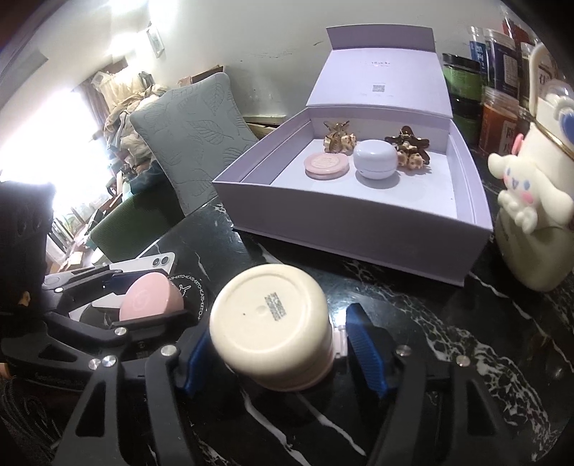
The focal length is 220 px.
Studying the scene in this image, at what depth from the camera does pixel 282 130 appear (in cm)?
25.8

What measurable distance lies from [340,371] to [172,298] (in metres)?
0.114

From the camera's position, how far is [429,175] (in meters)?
0.210

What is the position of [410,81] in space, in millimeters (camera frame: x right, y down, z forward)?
(193, -256, 224)

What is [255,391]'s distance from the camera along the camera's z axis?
0.121m

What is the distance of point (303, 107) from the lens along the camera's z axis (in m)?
0.671

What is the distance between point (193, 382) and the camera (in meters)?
0.064

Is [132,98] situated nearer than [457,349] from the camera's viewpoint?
No

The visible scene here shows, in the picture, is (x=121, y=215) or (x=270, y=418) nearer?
(x=270, y=418)

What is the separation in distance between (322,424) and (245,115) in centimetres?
118.5

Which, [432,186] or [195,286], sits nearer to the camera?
[195,286]

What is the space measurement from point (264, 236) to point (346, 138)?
6.80 inches

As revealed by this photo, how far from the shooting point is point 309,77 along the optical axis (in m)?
0.555

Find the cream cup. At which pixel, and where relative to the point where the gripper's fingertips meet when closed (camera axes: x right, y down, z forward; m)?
(271, 324), offset (-0.006, -0.007, -0.048)

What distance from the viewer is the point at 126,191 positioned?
1.551 meters

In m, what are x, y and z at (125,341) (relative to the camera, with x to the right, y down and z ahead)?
(-0.081, 0.047, 0.083)

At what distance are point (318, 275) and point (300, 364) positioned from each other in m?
0.100

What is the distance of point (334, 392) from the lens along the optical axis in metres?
0.110
